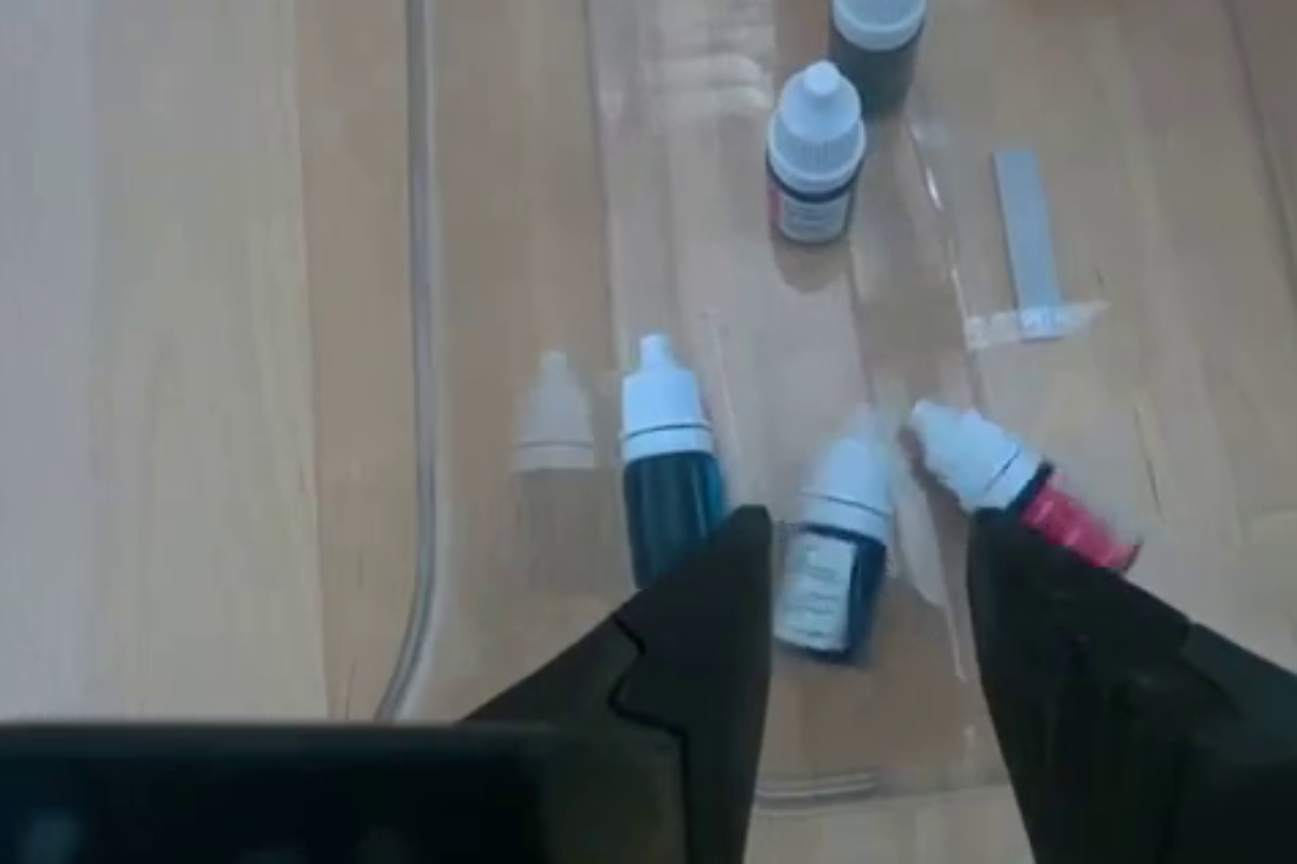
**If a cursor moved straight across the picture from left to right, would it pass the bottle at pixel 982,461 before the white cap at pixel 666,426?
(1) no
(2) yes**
1

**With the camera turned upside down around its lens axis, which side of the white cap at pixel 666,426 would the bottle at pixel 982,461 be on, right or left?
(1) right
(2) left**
2

